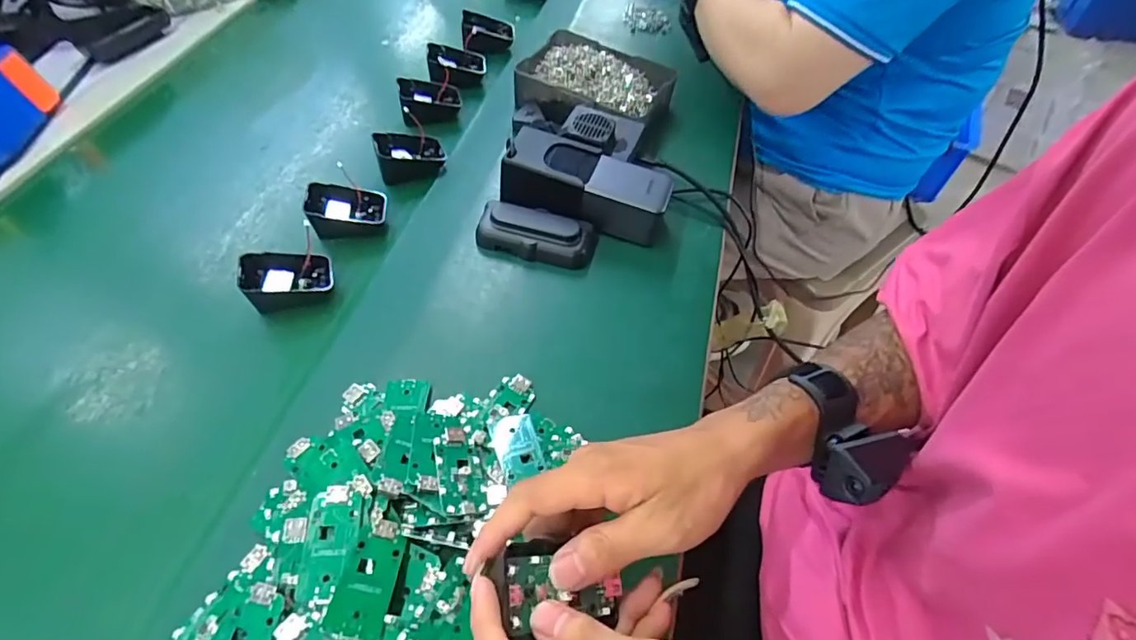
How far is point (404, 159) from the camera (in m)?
0.543
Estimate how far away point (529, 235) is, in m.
0.492
